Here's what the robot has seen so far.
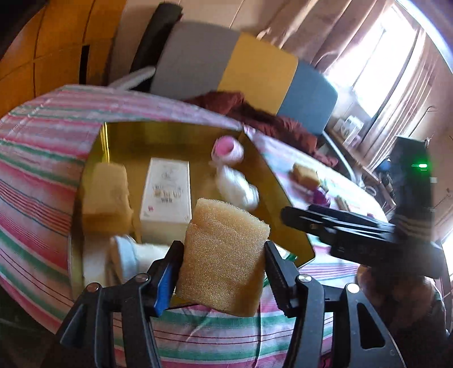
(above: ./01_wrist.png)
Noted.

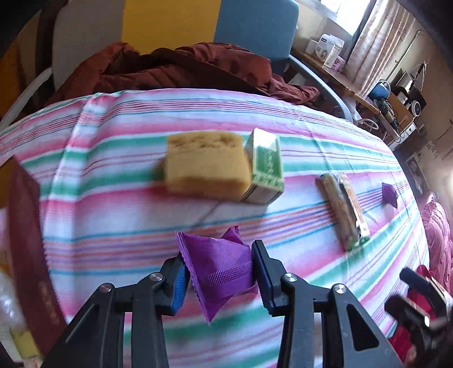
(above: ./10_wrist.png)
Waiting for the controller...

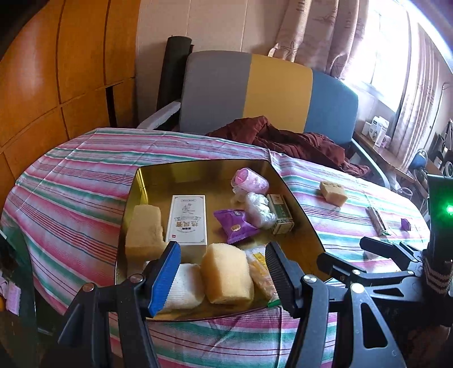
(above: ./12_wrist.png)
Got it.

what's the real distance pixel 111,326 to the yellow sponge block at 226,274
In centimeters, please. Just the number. 17.9
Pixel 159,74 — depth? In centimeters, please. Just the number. 101.7
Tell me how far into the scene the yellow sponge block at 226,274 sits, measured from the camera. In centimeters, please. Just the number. 16.7
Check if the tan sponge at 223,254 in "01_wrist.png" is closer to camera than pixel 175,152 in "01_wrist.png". Yes
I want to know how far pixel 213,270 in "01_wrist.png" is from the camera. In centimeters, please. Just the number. 9.3
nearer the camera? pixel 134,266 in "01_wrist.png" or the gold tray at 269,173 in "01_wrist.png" pixel 134,266 in "01_wrist.png"
